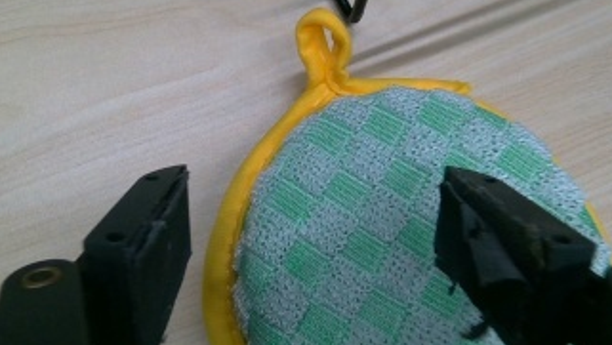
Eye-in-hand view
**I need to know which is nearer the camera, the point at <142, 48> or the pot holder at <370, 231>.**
the pot holder at <370, 231>

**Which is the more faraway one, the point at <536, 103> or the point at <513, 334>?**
the point at <536, 103>

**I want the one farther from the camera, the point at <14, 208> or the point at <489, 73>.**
the point at <489, 73>

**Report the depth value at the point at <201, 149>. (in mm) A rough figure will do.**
around 141 millimetres

